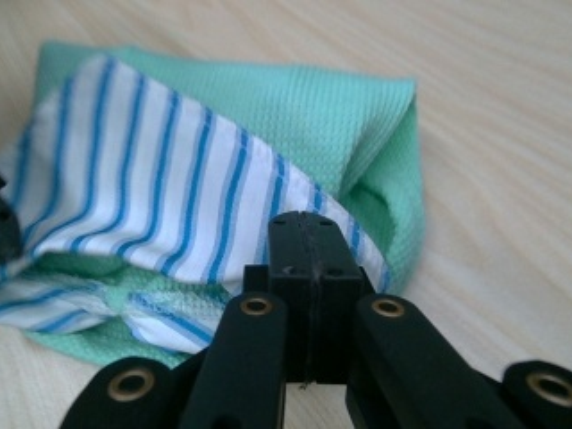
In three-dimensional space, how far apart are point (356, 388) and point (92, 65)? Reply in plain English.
The distance from point (356, 388) to point (92, 65) is 13.5 centimetres.
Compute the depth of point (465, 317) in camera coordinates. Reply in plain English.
The photo places point (465, 317) at a depth of 13.7 centimetres.
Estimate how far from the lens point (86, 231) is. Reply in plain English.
From the lens, point (86, 231) is about 12.9 centimetres away.
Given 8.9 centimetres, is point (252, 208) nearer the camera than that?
No
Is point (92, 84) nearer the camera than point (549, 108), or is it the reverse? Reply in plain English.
Of point (549, 108) and point (92, 84), the one nearer the lens is point (92, 84).
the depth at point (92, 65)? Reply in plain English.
The range from the camera to point (92, 65) is 13.5 centimetres.
